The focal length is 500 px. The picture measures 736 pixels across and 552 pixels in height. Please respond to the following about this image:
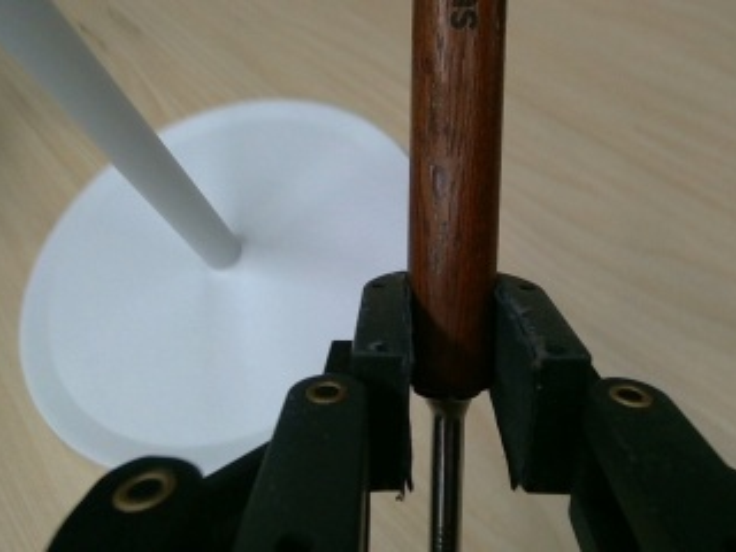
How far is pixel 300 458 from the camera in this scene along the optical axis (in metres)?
0.057

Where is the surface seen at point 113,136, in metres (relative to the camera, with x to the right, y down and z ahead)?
(-0.086, -0.047, 0.175)

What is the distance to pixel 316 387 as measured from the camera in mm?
70

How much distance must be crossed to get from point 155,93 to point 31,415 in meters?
0.216

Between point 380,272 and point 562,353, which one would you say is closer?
point 562,353

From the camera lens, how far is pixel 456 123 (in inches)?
3.32

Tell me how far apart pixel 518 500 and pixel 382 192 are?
15.3 cm

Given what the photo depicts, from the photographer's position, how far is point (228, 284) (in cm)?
24.8

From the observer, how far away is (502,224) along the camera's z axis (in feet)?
0.805

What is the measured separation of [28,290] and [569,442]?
285 mm

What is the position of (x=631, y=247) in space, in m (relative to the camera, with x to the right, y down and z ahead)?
(0.123, -0.013, 0.226)

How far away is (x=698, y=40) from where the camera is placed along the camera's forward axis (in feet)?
0.903

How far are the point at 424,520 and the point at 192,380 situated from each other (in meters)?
0.116

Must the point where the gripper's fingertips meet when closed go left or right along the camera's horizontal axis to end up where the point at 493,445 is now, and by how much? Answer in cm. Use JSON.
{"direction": "right", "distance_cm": 3.4}

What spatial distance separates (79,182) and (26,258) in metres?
0.056

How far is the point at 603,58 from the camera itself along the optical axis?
283 millimetres

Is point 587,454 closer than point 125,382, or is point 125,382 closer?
point 587,454

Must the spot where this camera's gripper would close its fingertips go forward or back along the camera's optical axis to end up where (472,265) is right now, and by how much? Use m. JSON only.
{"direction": "back", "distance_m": 0.024}

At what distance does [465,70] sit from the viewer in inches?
3.26

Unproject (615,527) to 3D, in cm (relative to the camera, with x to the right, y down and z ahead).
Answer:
(3.2, 3.3, 6.3)

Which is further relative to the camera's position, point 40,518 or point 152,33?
point 152,33

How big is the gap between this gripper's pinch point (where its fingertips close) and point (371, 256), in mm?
128

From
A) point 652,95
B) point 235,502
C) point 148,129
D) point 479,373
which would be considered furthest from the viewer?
point 652,95

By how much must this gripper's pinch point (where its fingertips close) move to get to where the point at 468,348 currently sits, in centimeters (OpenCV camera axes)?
(0.2, 0.7, -2.1)

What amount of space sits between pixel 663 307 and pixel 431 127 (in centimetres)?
17.5

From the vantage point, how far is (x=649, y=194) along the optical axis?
9.31 inches

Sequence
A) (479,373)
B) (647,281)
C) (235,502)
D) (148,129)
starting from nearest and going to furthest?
1. (235,502)
2. (479,373)
3. (148,129)
4. (647,281)
